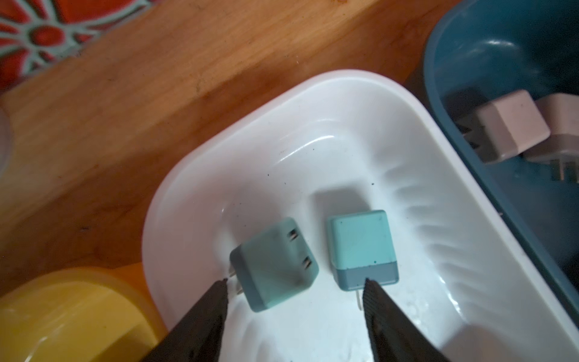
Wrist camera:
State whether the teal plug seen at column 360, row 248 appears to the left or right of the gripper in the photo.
Right
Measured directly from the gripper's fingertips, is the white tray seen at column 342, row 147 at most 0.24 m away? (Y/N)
Y
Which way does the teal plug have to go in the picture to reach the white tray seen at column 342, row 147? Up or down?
Up
